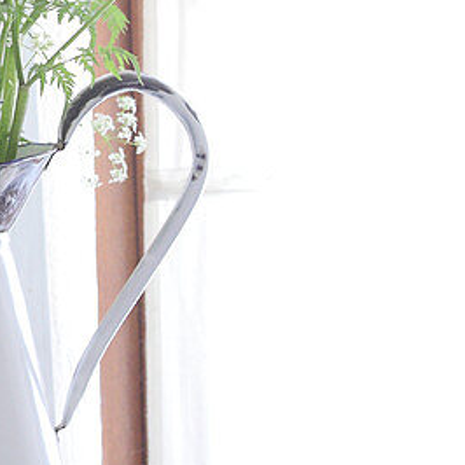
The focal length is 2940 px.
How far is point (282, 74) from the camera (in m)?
2.134
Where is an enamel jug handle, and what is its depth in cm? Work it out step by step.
Position in the image: (165, 233)
Edge pixels: (62, 432), (158, 83)
Span in pixels = √((158 − 62)² + (432 − 83)²) = 362 px
Actual span ≈ 21.8 cm
Distance from the camera = focal length × actual span / span in pixels = 2940 × 21.8 / 362 = 177.0 cm
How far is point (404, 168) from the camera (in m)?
2.162
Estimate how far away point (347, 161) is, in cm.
214.8
